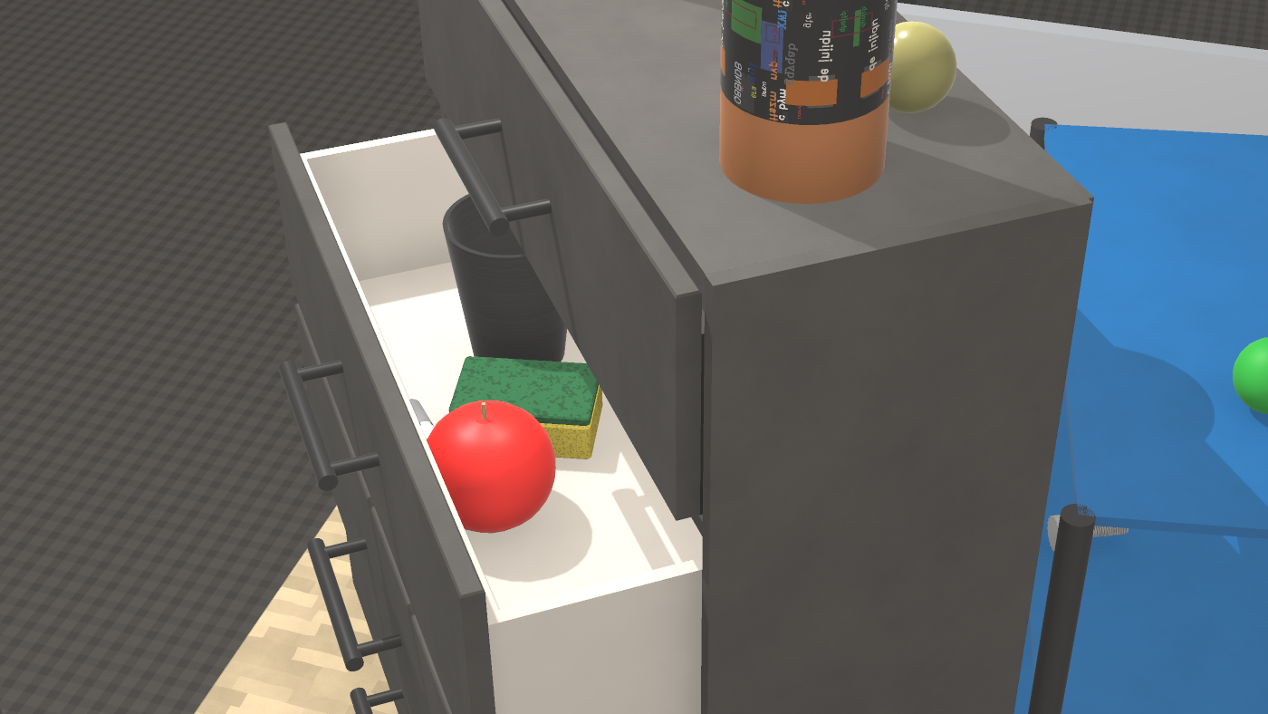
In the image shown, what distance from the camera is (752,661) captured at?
3.027 ft

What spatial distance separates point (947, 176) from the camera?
0.846 metres

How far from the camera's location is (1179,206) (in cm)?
120.5

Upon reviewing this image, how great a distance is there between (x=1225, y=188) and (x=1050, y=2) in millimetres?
2530

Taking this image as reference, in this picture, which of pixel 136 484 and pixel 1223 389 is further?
pixel 136 484

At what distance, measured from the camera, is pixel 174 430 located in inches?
103.00

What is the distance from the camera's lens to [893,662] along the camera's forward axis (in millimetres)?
961

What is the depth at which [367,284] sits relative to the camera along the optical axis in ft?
4.181

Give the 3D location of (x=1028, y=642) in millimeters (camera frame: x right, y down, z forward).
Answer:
(294, 213, 1391)

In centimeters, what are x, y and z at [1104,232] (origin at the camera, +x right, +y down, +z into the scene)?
(29.8, -7.9, 118.1)

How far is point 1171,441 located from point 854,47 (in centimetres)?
35.0

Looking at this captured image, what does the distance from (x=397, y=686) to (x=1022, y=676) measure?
1.488 feet

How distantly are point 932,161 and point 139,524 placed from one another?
181.4cm

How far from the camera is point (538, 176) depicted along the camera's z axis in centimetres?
97.9

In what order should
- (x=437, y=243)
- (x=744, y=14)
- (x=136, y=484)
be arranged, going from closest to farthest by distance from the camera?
(x=744, y=14) < (x=437, y=243) < (x=136, y=484)

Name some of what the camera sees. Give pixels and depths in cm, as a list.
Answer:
- ball (920, 67): 86.3 cm

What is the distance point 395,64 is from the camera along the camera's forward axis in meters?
3.479

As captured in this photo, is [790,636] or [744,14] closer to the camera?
[744,14]
